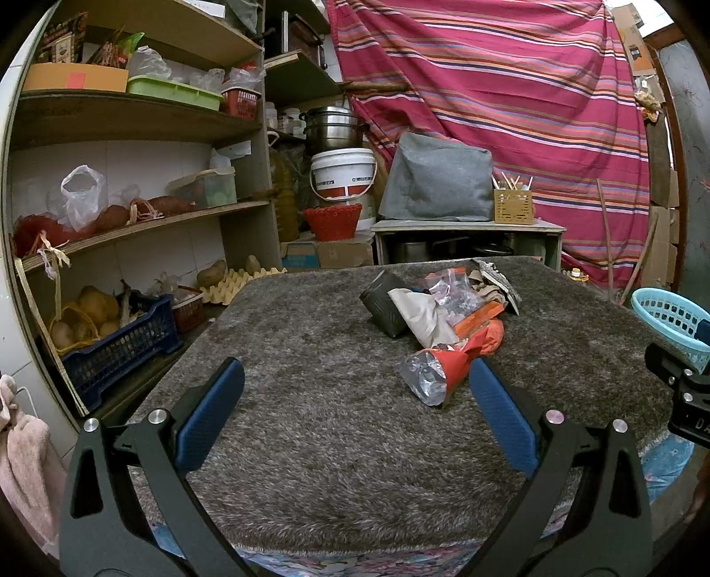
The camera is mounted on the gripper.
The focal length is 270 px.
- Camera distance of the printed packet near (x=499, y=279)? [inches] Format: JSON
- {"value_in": 14.0}
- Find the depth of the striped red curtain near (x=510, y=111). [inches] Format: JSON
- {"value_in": 39.6}
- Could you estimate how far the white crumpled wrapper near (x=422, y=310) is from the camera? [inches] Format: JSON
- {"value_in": 12.3}
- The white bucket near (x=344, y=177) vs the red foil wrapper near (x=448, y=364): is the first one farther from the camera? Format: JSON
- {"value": true}
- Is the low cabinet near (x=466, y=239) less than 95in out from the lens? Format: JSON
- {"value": true}
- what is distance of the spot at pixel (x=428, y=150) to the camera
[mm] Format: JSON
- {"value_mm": 976}
